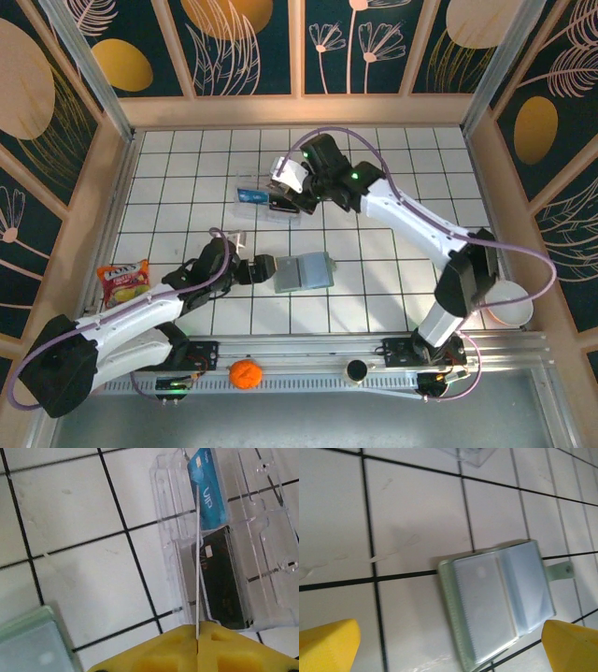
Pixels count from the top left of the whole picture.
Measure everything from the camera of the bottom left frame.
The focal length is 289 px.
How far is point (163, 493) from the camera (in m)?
0.34
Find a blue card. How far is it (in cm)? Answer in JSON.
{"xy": [208, 489], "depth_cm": 29.3}
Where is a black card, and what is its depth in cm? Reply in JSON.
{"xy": [222, 581], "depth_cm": 26.6}
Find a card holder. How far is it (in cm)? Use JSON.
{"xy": [254, 533], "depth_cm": 35.4}
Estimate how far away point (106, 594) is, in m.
0.30
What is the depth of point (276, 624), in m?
0.33
